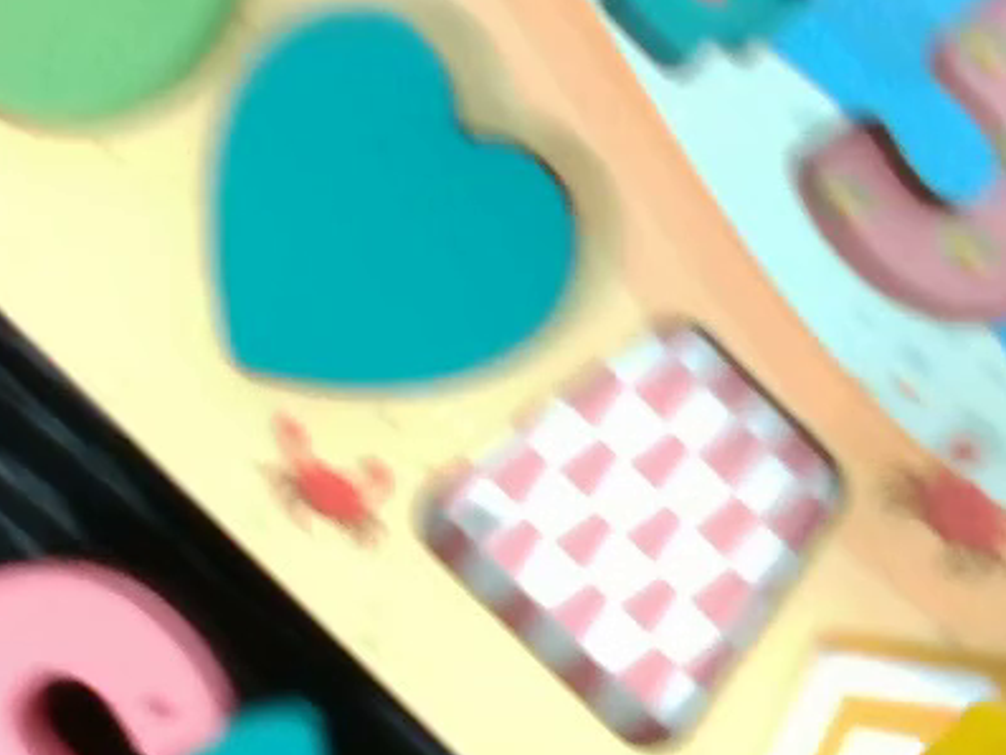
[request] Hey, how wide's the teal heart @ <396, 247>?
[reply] 3.4 centimetres.
